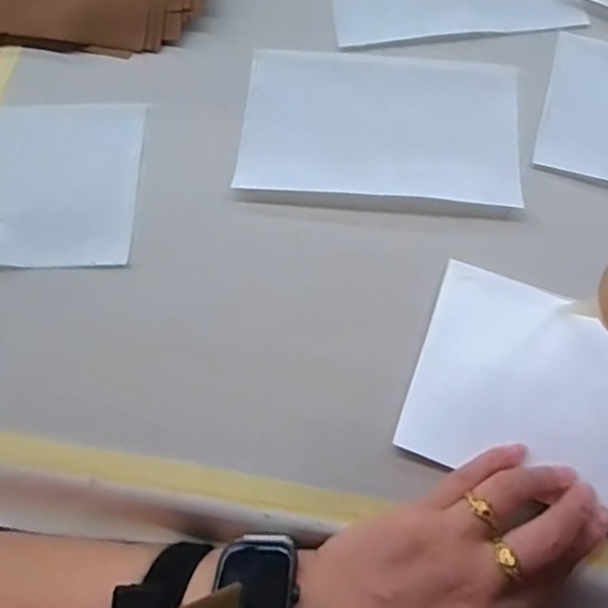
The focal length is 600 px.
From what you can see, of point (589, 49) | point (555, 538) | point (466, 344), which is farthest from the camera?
point (589, 49)

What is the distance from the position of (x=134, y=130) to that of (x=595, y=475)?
0.340 meters

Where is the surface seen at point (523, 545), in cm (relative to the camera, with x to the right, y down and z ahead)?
(10.2, 10.8, 28.2)

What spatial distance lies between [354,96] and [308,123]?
1.46 inches

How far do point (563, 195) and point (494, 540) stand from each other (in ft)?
0.676

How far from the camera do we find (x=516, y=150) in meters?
0.368

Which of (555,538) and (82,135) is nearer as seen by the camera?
(555,538)

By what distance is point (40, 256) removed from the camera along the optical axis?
14.59 inches

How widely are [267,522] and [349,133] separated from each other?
0.232 metres

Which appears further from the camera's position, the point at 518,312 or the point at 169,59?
the point at 169,59

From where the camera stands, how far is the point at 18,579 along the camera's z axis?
32.8 centimetres

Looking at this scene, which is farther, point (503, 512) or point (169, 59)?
point (169, 59)

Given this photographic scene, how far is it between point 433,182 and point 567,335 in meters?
0.122

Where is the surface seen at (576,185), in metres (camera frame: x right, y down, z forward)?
(0.175, -0.076, 0.360)

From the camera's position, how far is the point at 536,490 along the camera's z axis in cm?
29.9

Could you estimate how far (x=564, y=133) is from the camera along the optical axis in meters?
0.370

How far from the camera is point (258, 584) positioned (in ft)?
1.000

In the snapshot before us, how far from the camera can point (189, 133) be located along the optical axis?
1.271 feet

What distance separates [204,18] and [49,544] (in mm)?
329

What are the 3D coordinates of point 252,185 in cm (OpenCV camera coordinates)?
(-3.1, -7.6, 37.8)

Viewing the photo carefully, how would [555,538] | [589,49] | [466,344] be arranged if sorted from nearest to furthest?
1. [555,538]
2. [466,344]
3. [589,49]

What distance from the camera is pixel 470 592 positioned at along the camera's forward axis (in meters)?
0.285

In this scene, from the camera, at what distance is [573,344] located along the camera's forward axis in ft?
1.092
